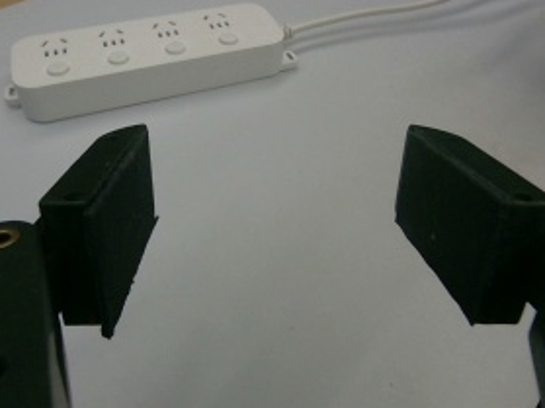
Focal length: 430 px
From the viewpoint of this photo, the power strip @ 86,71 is 30 centimeters away.
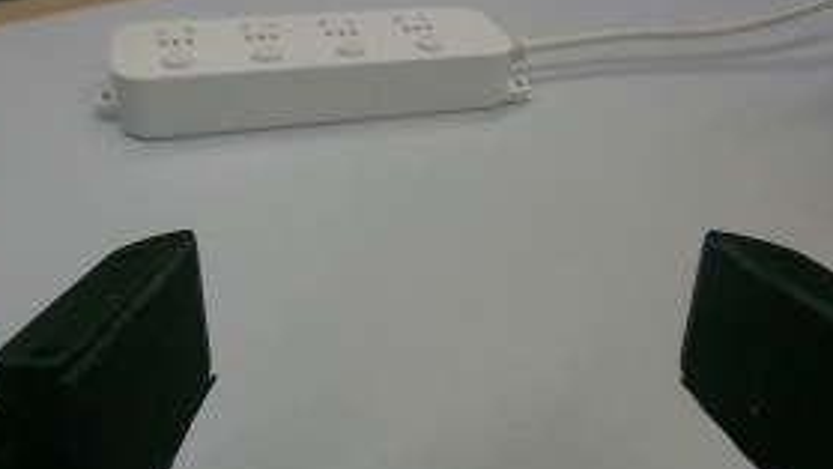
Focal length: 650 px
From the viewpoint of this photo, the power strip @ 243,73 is 31 centimeters away.
